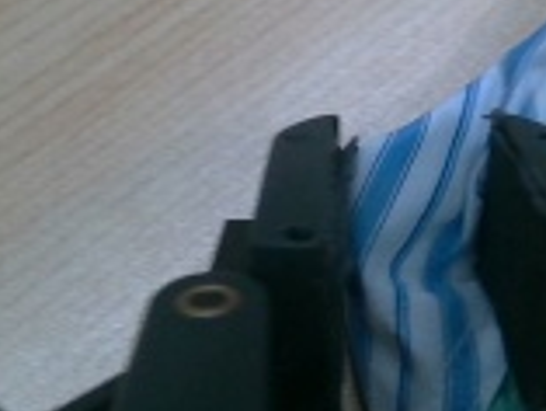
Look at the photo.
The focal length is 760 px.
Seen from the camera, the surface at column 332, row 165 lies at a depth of 85 millimetres.
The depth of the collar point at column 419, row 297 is 90 millimetres.
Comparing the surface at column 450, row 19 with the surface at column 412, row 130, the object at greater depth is the surface at column 450, row 19.
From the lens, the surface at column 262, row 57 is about 119 millimetres away.
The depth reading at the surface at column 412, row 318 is 88 millimetres.
